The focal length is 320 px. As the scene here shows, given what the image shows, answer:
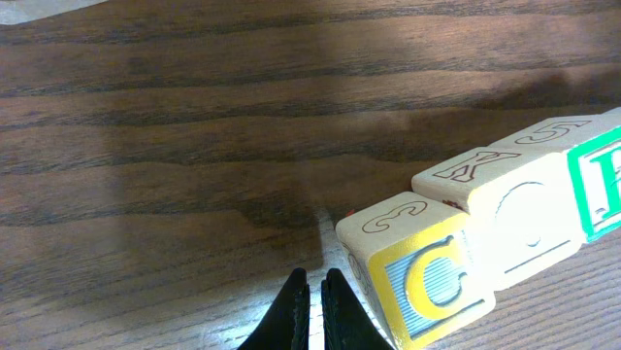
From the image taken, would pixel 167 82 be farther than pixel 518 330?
No

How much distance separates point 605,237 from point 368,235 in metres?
0.112

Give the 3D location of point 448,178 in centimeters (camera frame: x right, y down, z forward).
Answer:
(4.0, 0.1, 9.2)

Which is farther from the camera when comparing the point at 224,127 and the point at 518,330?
the point at 518,330

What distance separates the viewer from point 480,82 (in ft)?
0.353

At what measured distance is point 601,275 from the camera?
128 millimetres

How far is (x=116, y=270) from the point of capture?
93 mm

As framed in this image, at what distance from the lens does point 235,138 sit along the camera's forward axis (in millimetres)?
95

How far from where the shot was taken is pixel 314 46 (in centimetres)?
9.6

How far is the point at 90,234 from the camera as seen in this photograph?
91mm

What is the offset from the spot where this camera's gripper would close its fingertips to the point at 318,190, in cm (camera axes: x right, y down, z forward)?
(0.3, -2.9, 0.7)

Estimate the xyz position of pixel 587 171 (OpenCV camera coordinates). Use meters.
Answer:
(0.074, -0.001, 0.084)

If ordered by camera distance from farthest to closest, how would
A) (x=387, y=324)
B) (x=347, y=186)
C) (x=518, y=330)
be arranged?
(x=518, y=330) → (x=347, y=186) → (x=387, y=324)

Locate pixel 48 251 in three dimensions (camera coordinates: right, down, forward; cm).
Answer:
(-7.6, 2.2, 8.9)

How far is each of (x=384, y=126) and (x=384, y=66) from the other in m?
0.019

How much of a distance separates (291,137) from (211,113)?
0.025 meters

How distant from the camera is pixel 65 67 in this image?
0.085m

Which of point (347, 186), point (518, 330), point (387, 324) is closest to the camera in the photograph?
point (387, 324)

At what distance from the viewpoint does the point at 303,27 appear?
0.095m

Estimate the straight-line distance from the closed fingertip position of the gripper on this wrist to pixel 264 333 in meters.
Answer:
0.037

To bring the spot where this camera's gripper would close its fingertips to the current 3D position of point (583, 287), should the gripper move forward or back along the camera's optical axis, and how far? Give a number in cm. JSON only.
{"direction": "forward", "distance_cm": 3.2}

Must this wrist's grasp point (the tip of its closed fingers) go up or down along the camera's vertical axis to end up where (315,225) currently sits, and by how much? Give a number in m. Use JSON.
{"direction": "up", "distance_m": 0.017}

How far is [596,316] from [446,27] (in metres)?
0.133

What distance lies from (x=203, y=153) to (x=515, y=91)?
10.8 cm

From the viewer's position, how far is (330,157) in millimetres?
101

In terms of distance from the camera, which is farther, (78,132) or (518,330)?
(518,330)
